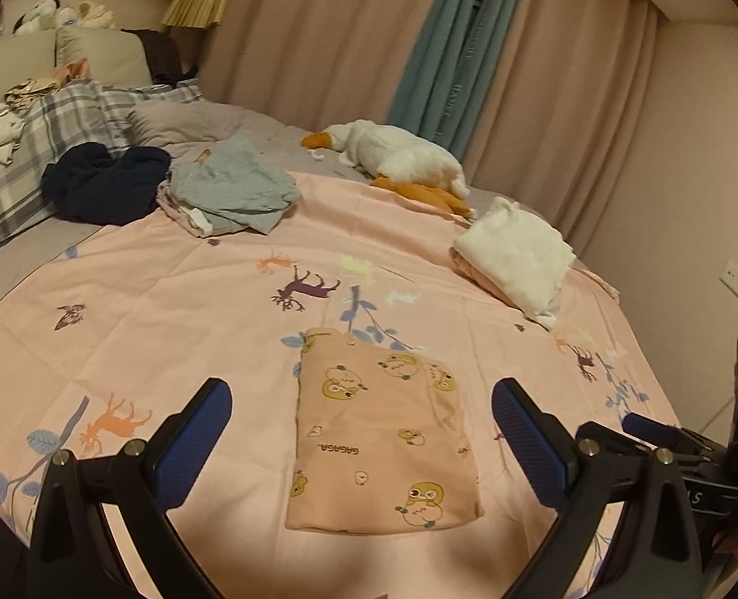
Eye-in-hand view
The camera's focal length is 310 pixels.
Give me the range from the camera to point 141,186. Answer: Roughly 0.455m.
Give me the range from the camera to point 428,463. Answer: Roughly 0.257m.
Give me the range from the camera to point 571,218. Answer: Roughly 1.411m.
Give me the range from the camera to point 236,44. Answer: Roughly 1.017m.
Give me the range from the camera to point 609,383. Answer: Roughly 0.519m.
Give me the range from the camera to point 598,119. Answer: Roughly 1.102m.
